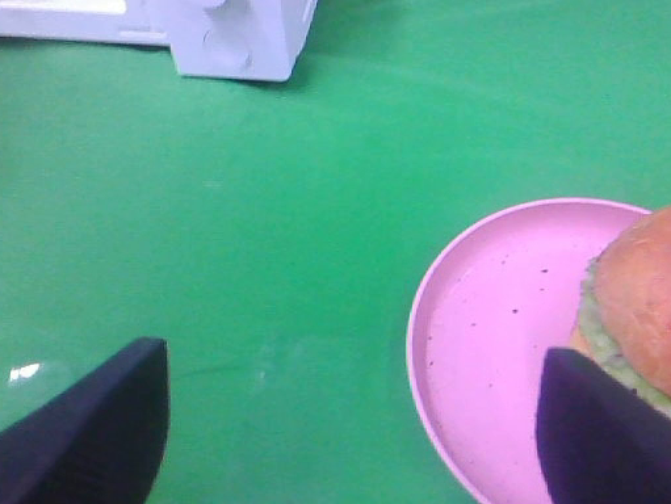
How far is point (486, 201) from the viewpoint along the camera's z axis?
1.447 feet

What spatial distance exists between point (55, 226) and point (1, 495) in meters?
0.420

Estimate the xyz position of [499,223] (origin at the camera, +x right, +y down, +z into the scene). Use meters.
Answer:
(0.102, -0.018, 0.405)

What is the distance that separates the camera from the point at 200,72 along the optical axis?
0.512 metres

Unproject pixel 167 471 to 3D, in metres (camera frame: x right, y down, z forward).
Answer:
(-0.088, 0.115, 0.359)

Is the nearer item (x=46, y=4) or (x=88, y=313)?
(x=88, y=313)

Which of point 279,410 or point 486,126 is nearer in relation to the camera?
point 279,410

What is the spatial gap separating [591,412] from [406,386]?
27.9 centimetres

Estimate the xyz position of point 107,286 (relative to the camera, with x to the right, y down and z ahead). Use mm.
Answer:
(-145, 22, 427)

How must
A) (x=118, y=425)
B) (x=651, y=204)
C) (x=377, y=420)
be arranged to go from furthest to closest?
1. (x=651, y=204)
2. (x=377, y=420)
3. (x=118, y=425)

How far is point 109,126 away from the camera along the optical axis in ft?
1.665

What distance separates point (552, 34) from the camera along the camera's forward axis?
0.535 metres

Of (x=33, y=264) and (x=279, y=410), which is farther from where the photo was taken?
(x=33, y=264)

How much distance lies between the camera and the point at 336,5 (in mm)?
575

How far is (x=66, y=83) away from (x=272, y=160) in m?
0.197

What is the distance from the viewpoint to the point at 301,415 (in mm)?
369

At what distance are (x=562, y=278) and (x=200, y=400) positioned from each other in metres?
0.226

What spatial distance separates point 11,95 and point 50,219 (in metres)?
0.144

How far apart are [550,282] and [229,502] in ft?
0.725

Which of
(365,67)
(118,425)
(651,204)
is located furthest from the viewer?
(365,67)

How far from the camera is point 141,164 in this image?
0.483 meters

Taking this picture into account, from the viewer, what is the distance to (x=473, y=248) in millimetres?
405

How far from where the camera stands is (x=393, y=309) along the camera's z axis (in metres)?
0.400
